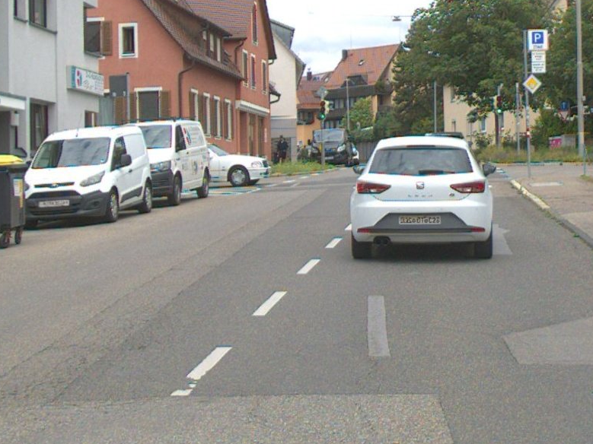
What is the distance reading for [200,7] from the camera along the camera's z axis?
60.2 metres

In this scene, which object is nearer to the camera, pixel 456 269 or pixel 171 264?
pixel 456 269

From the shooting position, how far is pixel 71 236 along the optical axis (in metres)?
21.4

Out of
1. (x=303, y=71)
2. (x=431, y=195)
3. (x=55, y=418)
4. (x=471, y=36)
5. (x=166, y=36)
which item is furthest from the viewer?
(x=303, y=71)

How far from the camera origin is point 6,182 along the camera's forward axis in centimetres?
1882

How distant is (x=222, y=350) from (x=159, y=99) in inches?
1777

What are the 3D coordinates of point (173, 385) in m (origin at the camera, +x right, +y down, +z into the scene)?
(-0.76, 0.97, 7.88)

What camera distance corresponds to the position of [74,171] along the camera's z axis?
2389cm

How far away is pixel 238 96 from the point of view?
58.3m

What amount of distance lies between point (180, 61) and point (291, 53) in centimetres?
2918

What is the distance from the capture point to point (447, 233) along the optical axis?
45.6 feet

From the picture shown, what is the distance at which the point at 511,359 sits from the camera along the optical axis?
851cm

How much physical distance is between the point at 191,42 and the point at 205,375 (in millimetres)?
44396

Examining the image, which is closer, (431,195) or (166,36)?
(431,195)

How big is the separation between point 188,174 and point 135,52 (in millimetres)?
19985

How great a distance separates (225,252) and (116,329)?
22.0 ft

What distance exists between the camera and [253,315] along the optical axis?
10.8 meters

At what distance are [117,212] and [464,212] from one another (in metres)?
11.5

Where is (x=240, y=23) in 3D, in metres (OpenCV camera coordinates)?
(-2.71, -9.05, 58.93)

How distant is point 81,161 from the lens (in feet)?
84.9

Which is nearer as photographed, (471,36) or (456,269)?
(456,269)

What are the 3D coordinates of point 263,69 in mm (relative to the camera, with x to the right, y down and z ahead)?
(-1730, -7497, 63527)

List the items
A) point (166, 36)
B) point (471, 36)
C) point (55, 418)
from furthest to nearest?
point (471, 36), point (166, 36), point (55, 418)
